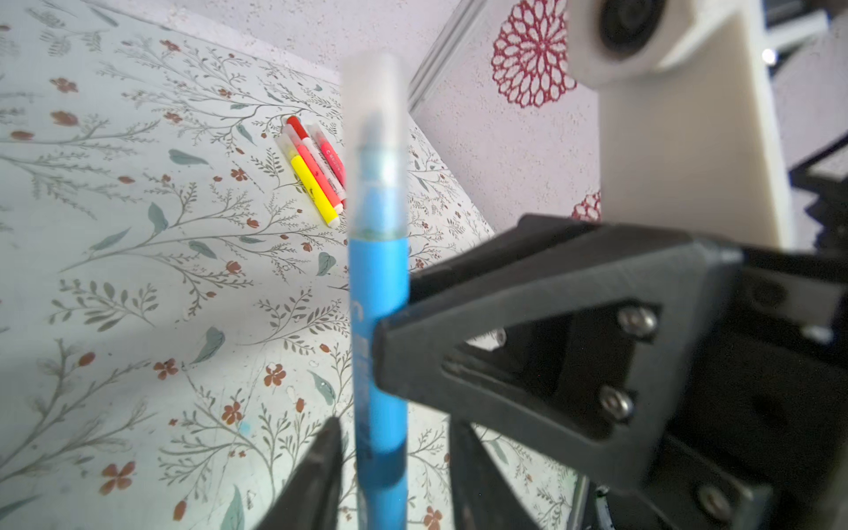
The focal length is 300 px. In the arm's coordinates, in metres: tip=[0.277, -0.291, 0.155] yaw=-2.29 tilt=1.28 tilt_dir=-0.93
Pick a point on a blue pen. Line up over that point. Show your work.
Blue pen: at (372, 78)
Spot straight below the gripper: (396, 433)
Offset right in the image ≈ -0.052 m
Offset up in the image ≈ 0.040 m
Image right, in the arm's axes = (cos(yaw), sin(yaw)) = (cos(-2.29), sin(-2.29)) = (-0.659, -0.752)
Image up, in the arm's axes = (-sin(yaw), cos(yaw)) = (0.752, -0.659)
Move = offset right * image right + offset up * image up = -0.052 * (-0.659, -0.752) + 0.040 * (0.752, -0.659) = (0.064, 0.013) m
New position = tip + move = (0.277, -0.291) + (0.064, 0.013) = (0.341, -0.278) m
Length of the move = sqrt(0.064^2 + 0.013^2) = 0.065 m
Lined up before the move (within 0.02 m)? 0.065 >= 0.02, so no
